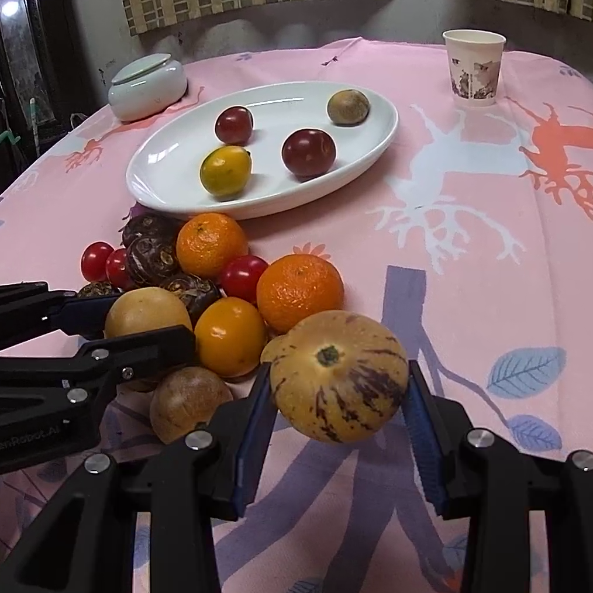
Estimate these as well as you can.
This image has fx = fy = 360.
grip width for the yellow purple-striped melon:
4.0 centimeters
